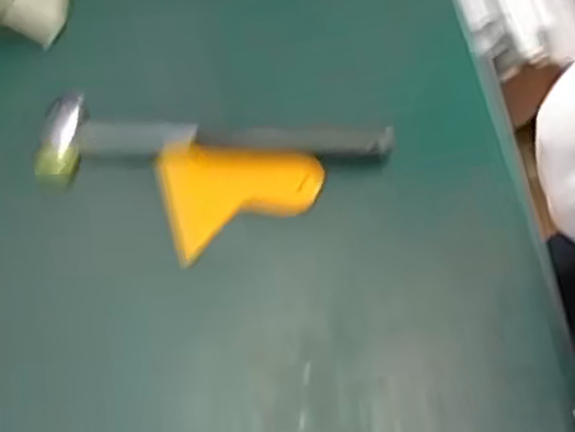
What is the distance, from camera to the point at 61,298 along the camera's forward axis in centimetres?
61.6

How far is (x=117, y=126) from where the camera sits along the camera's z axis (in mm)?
562

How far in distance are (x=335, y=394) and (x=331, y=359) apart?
0.021 meters

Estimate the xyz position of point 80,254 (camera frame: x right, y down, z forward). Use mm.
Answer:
(-155, 29, 616)

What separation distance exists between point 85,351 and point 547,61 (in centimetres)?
51.5

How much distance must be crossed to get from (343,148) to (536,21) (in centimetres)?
36.7

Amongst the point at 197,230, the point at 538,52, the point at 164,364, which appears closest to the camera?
the point at 197,230

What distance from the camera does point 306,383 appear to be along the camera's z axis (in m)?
0.482

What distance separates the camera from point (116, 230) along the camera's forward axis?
0.618m

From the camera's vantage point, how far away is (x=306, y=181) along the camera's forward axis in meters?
0.552

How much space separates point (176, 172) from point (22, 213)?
0.140 m

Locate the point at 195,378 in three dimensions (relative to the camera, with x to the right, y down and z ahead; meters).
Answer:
(-0.068, 0.120, 0.603)

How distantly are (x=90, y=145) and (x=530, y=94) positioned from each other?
1.484ft

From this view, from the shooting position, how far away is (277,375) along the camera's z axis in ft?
1.596

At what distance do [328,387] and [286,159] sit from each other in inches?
6.41

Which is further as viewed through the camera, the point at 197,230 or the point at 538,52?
the point at 538,52

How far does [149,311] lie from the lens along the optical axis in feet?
2.020

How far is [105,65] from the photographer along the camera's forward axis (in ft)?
2.214

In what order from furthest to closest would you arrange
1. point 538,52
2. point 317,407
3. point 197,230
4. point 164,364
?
point 538,52 → point 164,364 → point 197,230 → point 317,407

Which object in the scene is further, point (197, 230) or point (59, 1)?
point (59, 1)

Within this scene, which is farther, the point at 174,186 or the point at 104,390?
the point at 104,390

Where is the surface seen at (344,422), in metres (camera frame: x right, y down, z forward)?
(0.033, 0.121, 0.475)

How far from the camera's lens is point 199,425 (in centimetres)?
59.2
